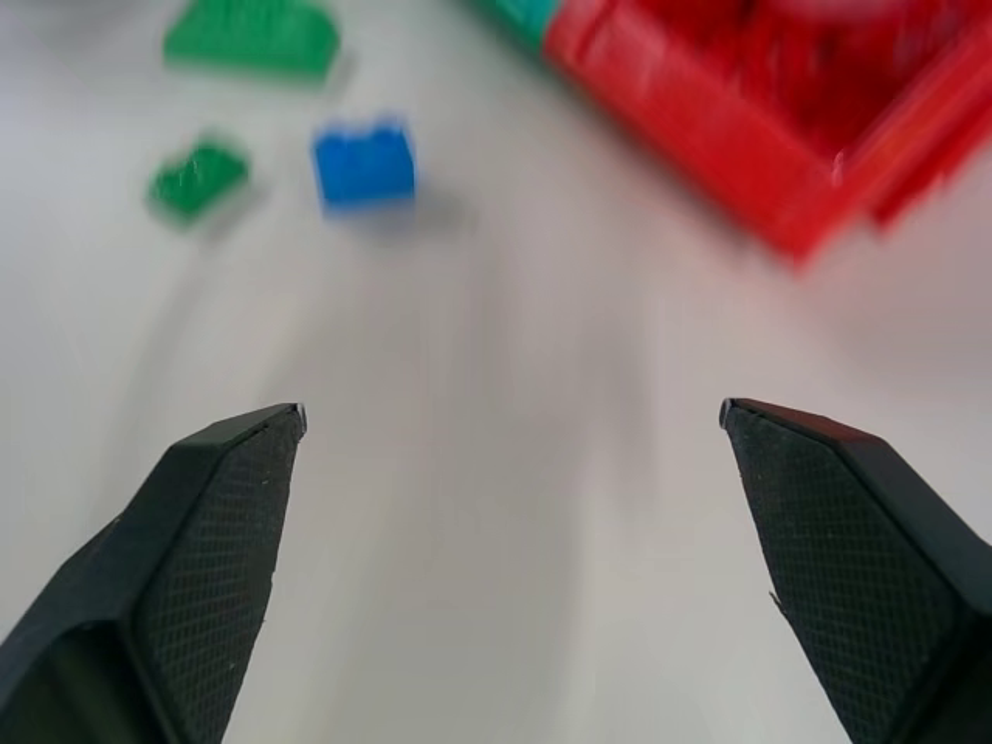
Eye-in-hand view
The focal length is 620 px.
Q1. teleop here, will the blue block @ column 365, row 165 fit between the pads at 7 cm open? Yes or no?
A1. Yes

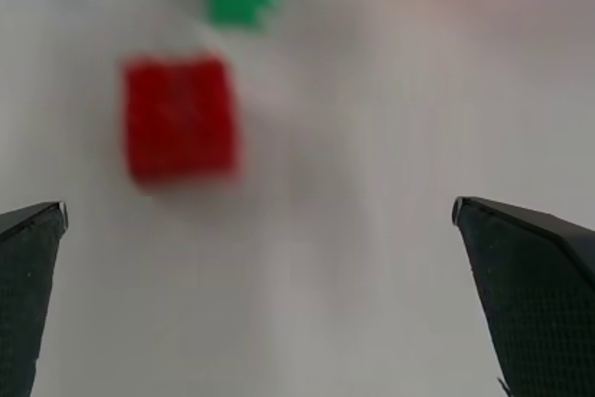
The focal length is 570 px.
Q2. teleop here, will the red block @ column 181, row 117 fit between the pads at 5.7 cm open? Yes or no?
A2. Yes

